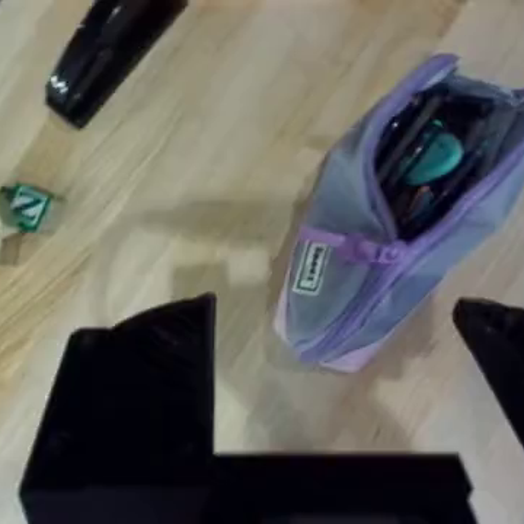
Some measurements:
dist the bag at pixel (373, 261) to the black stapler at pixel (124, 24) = 24.1 centimeters
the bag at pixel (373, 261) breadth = 10.4 centimeters
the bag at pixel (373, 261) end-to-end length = 22.0 centimeters
